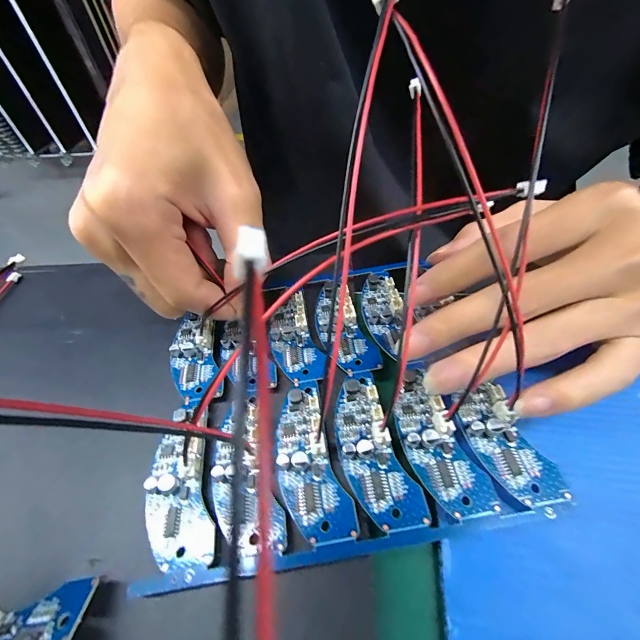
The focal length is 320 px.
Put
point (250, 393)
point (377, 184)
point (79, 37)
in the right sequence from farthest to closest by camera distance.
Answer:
point (79, 37)
point (377, 184)
point (250, 393)

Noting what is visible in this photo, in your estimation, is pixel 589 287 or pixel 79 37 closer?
pixel 589 287

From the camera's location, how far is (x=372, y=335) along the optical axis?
168 millimetres

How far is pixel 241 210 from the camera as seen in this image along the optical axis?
5.59 inches

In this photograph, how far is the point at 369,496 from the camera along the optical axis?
0.399ft

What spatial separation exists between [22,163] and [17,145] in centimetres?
16.7

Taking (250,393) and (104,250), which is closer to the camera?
(104,250)

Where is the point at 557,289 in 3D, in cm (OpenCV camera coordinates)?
(9.5, -1.2, 12.9)

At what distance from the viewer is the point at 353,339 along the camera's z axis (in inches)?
6.56

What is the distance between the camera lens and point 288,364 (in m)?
0.162

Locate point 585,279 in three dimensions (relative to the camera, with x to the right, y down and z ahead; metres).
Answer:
(0.102, -0.016, 0.125)

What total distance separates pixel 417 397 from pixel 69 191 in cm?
269.8

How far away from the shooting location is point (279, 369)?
0.527ft

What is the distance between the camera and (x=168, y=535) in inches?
4.69

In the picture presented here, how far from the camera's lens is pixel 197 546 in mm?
117

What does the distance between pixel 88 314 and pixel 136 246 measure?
0.132 meters

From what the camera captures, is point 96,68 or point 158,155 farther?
point 96,68

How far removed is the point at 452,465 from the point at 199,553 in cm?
9.9

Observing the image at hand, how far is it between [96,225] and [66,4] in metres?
1.766

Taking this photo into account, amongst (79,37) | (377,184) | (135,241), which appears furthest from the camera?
(79,37)

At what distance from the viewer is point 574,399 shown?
11.8 cm

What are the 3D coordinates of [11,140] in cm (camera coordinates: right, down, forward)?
(-159.1, -92.9, 167.2)
